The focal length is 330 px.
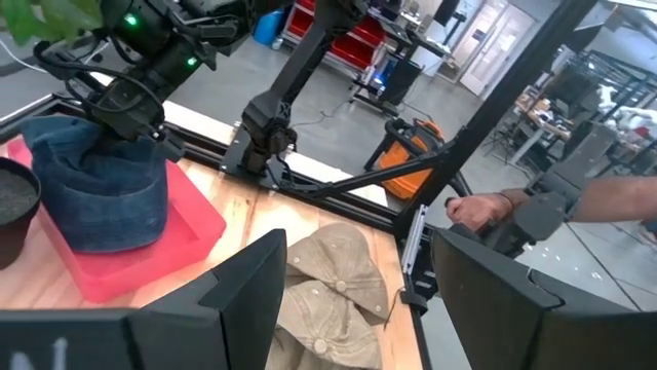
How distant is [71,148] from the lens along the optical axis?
15.99 inches

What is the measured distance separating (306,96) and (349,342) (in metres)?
3.371

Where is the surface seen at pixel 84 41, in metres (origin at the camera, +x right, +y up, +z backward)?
(-0.202, 0.120, -0.269)

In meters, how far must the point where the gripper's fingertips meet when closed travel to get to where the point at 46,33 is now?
0.290

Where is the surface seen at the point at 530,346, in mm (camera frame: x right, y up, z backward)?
(38, -30, -62)

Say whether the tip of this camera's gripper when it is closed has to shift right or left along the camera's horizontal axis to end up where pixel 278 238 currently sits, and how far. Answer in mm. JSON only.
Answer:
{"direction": "left", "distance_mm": 25}

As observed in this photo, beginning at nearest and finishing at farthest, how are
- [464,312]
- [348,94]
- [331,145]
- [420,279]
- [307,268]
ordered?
[464,312] < [307,268] < [420,279] < [331,145] < [348,94]

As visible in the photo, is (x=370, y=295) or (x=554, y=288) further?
(x=370, y=295)

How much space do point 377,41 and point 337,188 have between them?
389.6cm

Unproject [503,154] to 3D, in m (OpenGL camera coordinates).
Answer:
(2.549, 0.493, -4.889)

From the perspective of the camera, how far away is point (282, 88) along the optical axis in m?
0.611

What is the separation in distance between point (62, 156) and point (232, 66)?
10.450ft

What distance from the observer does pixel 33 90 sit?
1.790m

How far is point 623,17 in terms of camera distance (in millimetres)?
4005

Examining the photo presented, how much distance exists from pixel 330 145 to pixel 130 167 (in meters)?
2.530

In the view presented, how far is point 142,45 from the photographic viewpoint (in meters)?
0.367

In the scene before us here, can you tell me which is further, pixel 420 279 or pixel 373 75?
pixel 373 75

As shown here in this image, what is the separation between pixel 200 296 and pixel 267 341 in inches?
1.26

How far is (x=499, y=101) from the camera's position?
0.600 meters

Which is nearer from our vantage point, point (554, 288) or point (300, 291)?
point (554, 288)

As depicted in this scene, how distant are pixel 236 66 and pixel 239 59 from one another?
220mm

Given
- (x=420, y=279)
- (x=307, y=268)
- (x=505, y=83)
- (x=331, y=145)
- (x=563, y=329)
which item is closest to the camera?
(x=563, y=329)

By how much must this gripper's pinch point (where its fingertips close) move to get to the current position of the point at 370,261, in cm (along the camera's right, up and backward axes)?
(5.2, -9.9, -42.4)

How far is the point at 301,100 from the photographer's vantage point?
11.115 feet

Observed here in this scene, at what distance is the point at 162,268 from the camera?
447mm

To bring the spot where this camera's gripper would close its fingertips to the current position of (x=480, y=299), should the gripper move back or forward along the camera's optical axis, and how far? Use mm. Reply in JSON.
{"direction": "back", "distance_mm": 32}

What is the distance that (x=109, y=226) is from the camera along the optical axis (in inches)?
16.00
